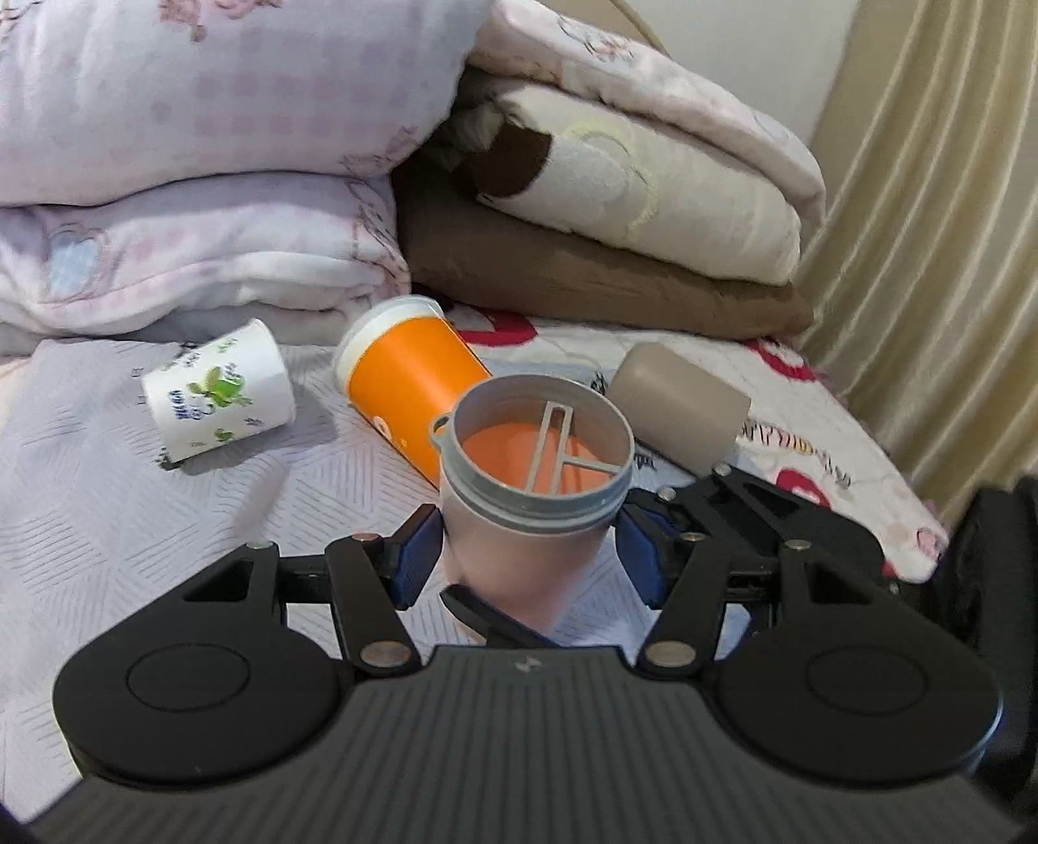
the white paper cup seen at <218, 393> distance to camera	8.8 inches.
the beige cup seen at <682, 406> to the orange cup seen at <416, 384> dist	8.0 inches.
more distant: the translucent pink shaker cup seen at <519, 552> or the bedsheet seen at <130, 533>	The bedsheet.
the beige cup seen at <682, 406>_width	3.1 inches.
